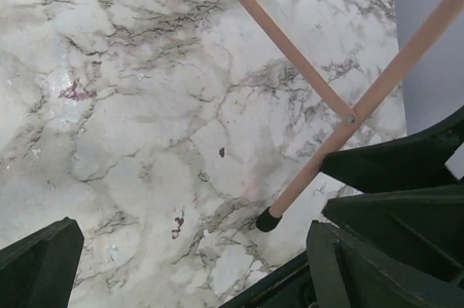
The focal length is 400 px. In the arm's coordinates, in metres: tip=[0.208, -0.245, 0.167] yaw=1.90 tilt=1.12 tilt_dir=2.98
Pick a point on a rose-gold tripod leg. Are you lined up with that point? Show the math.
Rose-gold tripod leg: at (449, 13)
Spot straight below the gripper: (35, 217)
Gap right in the image ≈ 0.166 m
Gap up in the image ≈ 0.122 m
Image right, in the arm's axes = (cos(yaw), sin(yaw)) = (cos(1.90), sin(1.90)) = (-0.323, 0.946)
Image up, in the arm's axes = (-sin(yaw), cos(yaw)) = (-0.946, -0.323)
Move = gap right · image right + gap up · image up = 0.166 · (-0.323, 0.946) + 0.122 · (-0.946, -0.323) = (-0.169, 0.118) m
Goal = tip + move = (0.208, -0.245) + (-0.169, 0.118) = (0.039, -0.127) m
Distance to move = √((-0.169)² + 0.118²) = 0.206 m
Lined up (within 0.02 m)? 0.206 ≥ 0.02, so no
